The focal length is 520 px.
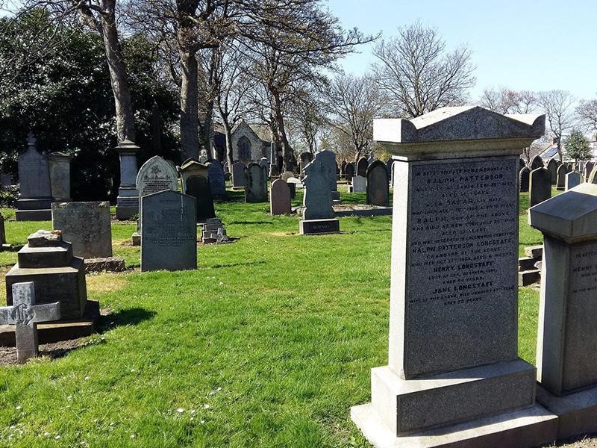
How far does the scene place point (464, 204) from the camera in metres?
3.42

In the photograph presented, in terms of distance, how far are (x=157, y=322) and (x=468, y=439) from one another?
12.4 feet

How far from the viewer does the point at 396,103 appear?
154ft

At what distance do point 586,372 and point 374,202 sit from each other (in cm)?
1566

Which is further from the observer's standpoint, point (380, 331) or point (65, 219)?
point (65, 219)

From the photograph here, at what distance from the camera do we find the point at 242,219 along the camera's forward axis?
16.6 m

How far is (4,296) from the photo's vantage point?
291 inches

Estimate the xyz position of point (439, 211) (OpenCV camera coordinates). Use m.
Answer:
(0.93, -0.08, 3.37)

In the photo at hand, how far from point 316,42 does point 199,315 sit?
42.3 ft

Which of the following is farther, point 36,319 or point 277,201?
point 277,201

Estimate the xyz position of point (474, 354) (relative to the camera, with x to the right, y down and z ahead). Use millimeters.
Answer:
(1241, 915, 3614)

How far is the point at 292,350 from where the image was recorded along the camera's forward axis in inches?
199

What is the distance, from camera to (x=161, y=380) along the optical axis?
4499 millimetres

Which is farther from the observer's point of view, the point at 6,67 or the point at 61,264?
the point at 6,67

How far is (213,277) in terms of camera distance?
27.5 feet

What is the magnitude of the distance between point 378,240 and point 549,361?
848 centimetres

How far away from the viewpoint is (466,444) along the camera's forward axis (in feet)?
11.1

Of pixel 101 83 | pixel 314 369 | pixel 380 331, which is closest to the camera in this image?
pixel 314 369

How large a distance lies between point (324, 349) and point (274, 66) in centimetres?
2499

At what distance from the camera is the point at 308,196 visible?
1395 centimetres

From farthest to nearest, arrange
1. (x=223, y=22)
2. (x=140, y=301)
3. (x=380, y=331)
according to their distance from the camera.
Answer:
(x=223, y=22) → (x=140, y=301) → (x=380, y=331)

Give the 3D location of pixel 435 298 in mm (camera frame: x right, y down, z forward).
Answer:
(921, 499, 3458)

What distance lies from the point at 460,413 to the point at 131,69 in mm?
23812
